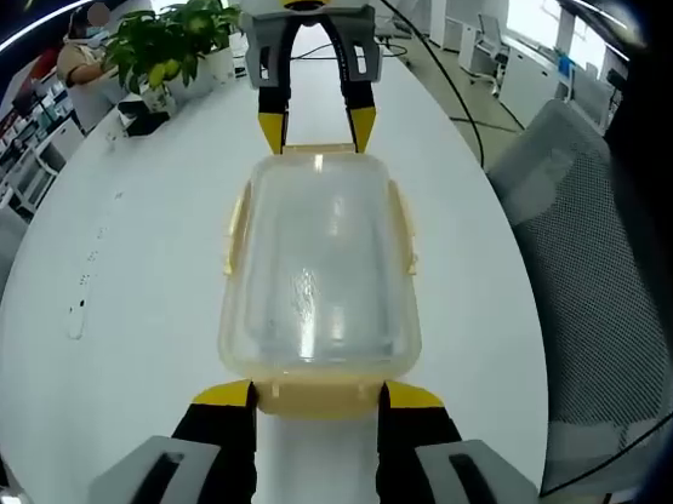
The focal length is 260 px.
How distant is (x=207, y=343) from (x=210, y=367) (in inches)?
0.92

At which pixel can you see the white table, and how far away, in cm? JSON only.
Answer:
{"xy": [117, 281], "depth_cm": 24.0}

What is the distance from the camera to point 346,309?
0.154 metres

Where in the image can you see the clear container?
[320,273]

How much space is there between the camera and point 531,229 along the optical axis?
282mm

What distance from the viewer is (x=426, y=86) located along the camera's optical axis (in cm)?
219.3

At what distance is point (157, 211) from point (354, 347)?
1.070 feet

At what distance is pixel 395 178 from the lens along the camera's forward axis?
0.999ft

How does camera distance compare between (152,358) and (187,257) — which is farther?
(187,257)

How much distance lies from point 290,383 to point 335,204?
12.9 cm

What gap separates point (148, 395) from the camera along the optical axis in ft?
0.568

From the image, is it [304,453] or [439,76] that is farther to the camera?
[439,76]

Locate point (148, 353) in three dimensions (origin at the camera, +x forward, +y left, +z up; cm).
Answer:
(19.6, 19.2, -10.3)

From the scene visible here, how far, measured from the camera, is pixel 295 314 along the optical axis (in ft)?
0.495

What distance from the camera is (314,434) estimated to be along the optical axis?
0.166 meters

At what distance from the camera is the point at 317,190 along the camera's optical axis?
0.191 m

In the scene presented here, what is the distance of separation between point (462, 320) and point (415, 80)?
0.550 metres

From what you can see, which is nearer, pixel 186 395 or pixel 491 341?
pixel 186 395

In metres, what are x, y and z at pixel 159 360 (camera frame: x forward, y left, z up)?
(0.194, 0.175, -0.107)
